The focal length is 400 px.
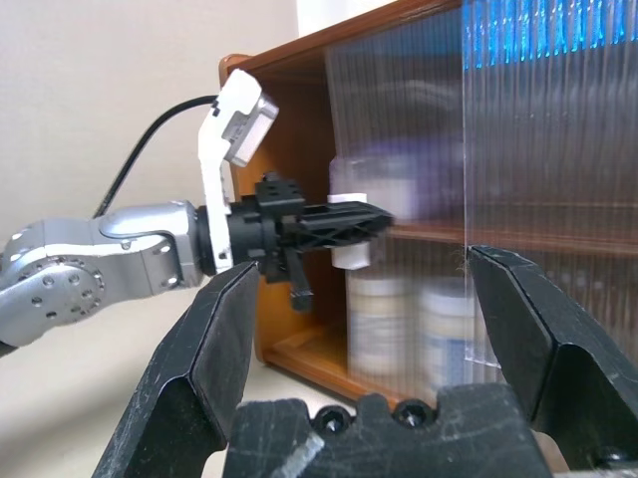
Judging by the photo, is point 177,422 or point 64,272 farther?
point 64,272

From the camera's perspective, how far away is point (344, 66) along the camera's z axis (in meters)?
0.268

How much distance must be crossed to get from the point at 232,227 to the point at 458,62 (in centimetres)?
16.5

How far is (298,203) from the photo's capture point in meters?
0.260

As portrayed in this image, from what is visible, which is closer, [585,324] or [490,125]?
[585,324]

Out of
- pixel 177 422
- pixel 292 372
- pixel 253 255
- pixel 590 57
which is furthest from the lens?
pixel 292 372

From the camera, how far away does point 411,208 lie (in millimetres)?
256

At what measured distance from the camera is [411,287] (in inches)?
10.43

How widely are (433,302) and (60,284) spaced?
0.223m

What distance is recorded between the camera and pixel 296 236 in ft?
0.856

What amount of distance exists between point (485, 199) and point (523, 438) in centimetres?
19.2

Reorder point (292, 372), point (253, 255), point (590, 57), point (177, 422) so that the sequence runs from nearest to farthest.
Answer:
1. point (177, 422)
2. point (590, 57)
3. point (253, 255)
4. point (292, 372)

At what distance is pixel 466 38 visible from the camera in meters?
0.216

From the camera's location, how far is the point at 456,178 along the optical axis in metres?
0.235

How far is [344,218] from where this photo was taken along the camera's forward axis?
26.1 cm

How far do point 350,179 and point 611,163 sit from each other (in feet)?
0.488

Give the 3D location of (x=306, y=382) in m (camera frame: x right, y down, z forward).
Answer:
(-0.007, 0.133, 0.354)

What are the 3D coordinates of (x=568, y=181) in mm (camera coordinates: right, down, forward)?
(130, -28, 199)

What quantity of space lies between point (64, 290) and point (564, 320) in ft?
0.775

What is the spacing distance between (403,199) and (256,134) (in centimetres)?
10.8

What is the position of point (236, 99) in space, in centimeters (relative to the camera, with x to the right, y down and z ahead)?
(-4.8, -8.5, 24.4)

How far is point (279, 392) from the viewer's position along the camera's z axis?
0.342 m

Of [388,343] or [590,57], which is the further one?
[388,343]
